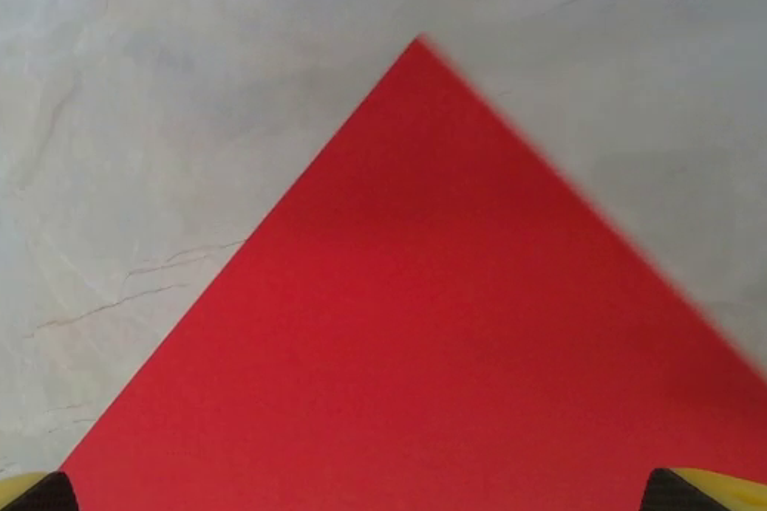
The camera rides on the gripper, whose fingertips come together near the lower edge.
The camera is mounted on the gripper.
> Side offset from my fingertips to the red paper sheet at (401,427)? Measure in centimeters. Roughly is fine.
From here, 1 centimeter to the right.
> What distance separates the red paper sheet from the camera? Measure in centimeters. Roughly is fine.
It's about 14 centimeters away.
